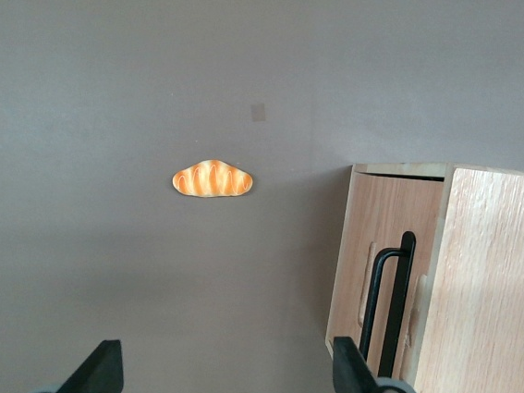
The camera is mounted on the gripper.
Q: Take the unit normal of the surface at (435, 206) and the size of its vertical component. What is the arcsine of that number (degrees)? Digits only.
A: 7
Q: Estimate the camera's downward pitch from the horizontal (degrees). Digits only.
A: 85
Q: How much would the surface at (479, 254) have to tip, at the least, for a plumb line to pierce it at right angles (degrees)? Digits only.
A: 0
